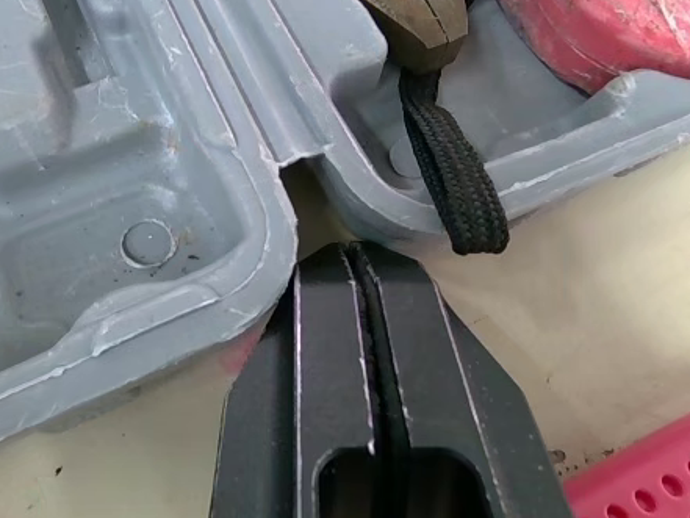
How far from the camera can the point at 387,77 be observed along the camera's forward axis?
105 mm

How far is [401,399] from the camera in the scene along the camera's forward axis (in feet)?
0.21

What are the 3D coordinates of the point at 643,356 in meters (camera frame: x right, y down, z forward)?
(0.050, 0.016, 0.107)

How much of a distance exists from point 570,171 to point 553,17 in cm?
3.5

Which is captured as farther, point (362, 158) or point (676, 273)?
point (676, 273)

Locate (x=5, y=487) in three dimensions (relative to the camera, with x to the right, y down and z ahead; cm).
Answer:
(-4.6, 3.1, 8.0)

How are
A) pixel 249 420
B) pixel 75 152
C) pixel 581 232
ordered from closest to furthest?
pixel 249 420, pixel 75 152, pixel 581 232

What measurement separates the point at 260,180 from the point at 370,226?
0.059ft

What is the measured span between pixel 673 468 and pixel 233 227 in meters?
0.07

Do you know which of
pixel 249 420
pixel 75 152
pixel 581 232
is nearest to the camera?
pixel 249 420

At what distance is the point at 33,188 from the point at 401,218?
54mm

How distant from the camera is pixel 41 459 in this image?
0.08 meters

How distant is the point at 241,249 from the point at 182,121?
2.4 centimetres

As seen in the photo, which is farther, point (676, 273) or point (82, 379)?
point (676, 273)

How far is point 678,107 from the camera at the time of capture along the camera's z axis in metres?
0.10

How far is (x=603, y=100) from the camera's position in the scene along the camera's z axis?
106 mm

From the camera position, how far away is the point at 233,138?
0.269 ft

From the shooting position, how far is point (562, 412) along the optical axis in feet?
0.33

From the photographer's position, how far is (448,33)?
0.10 m

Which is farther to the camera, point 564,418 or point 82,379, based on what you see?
point 564,418

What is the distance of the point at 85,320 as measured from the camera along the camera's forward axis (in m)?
0.07

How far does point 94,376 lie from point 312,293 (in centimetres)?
2.9

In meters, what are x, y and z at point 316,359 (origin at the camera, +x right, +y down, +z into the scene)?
(-0.003, 0.011, 0.069)
